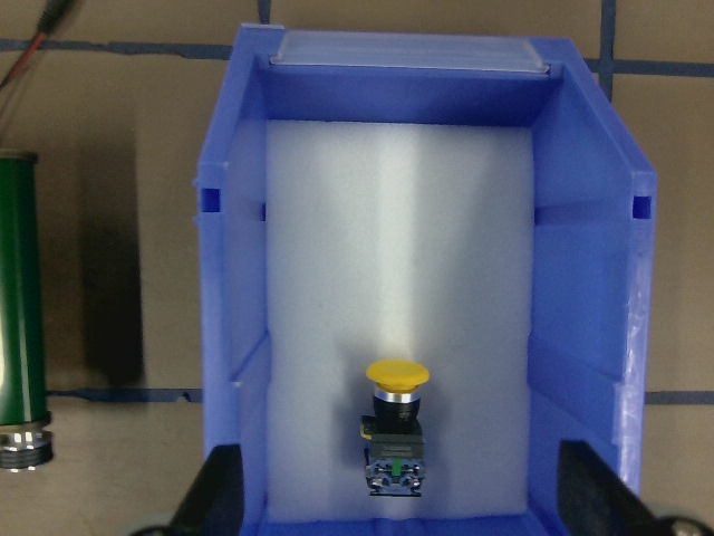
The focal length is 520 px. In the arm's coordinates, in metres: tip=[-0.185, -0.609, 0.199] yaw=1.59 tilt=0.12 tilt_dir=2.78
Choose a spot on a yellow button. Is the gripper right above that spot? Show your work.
Yellow button: at (395, 374)
Going straight down, the gripper lands at: (365, 355)
Offset right in the image ~ 0.017 m
Offset up in the image ~ -0.009 m
Image right, in the arm's axes = (cos(yaw), sin(yaw)) = (cos(1.59), sin(1.59)) = (-0.019, 1.000)
Image up, in the arm's axes = (-sin(yaw), cos(yaw)) = (-1.000, -0.019)
Move = offset right * image right + offset up * image up = 0.017 * (-0.019, 1.000) + (-0.009) * (-1.000, -0.019) = (0.009, 0.017) m
Goal = tip + move = (-0.185, -0.609) + (0.009, 0.017) = (-0.176, -0.592) m
Distance to move = sqrt(0.009**2 + 0.017**2) = 0.019 m
Lined up (within 0.02 m)? 0.019 < 0.02, so yes
